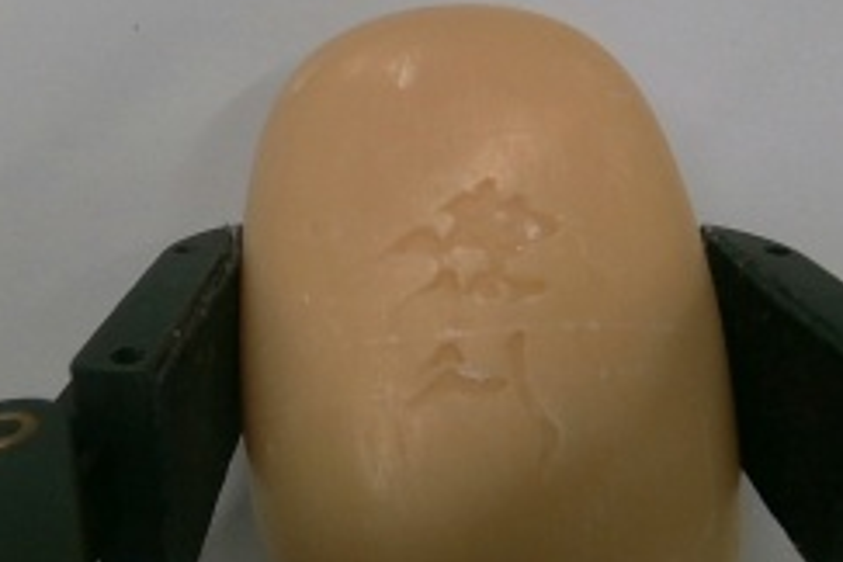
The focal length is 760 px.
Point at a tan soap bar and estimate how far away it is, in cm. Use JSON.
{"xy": [490, 418], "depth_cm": 7.3}
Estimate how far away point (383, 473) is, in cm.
7.2
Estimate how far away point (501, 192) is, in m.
0.081
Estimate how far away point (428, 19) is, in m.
0.095
